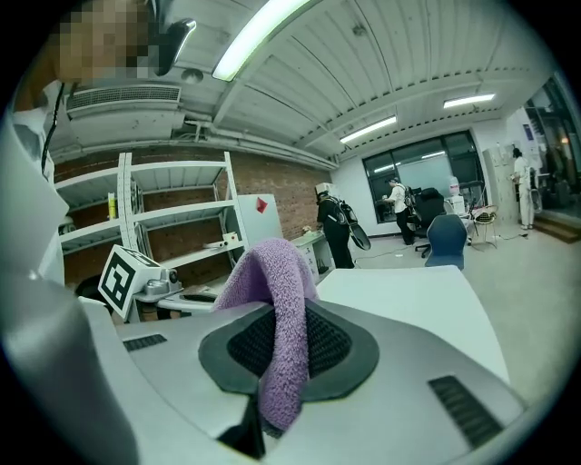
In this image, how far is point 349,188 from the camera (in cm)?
437.0

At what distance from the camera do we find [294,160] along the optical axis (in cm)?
307.0

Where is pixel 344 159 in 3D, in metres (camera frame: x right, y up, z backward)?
(1.747, 2.424, -4.153)

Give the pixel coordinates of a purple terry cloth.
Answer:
[272,272]

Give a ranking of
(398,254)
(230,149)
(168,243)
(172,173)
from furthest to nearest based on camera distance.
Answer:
(398,254), (230,149), (168,243), (172,173)

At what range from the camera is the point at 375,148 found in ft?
11.382

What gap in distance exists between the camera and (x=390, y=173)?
355.1 centimetres

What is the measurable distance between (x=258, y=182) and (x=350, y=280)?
7.627 ft

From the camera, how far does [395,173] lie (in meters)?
3.449

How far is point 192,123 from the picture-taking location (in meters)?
1.190

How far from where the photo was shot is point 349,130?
2.736 meters

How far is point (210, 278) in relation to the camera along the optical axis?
1.631m

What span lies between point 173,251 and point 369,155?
5.420 m

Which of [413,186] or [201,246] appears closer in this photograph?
[201,246]

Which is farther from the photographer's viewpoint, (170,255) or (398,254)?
(398,254)

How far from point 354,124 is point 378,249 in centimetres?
304.2

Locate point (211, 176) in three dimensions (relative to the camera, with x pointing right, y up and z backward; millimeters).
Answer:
(-1019, 680, -1493)

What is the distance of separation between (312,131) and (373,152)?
7.583 ft
